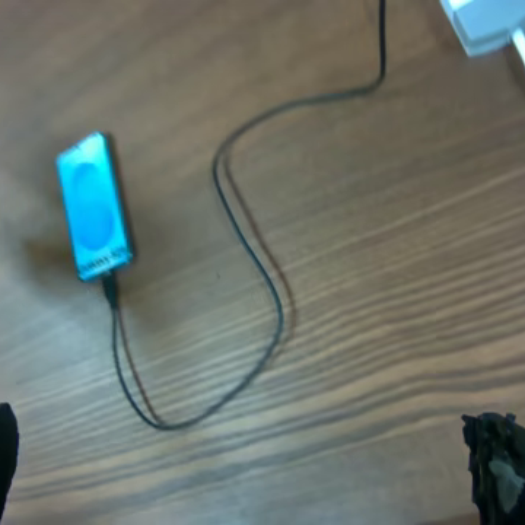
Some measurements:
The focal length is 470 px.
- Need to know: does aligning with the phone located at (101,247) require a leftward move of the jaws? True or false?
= True.
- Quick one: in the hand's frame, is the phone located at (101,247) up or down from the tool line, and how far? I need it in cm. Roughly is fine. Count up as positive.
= -11
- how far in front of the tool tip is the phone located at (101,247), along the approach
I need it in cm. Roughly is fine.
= 36
